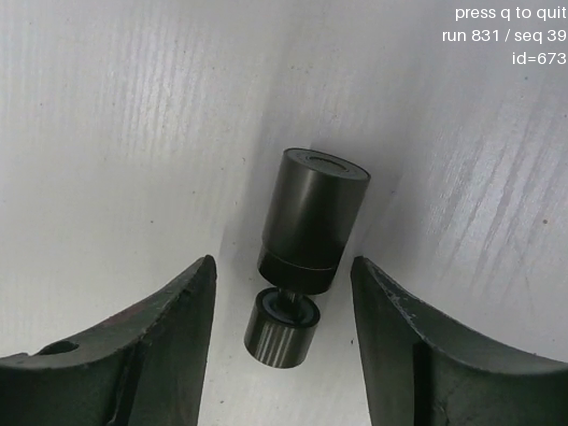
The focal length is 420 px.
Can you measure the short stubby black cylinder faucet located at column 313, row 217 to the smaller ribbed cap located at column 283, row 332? 39 millimeters
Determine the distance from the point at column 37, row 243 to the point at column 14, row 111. 54 millimeters
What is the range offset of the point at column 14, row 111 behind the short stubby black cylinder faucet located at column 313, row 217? 39 millimeters
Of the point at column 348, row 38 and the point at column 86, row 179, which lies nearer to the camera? The point at column 348, row 38
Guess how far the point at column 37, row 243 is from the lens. 177 millimeters
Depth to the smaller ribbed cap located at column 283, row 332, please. 134 millimeters
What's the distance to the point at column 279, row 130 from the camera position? 142 millimeters
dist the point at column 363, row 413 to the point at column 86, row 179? 141 millimeters
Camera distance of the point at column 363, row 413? 165 millimeters
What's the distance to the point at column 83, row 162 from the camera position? 161 millimeters
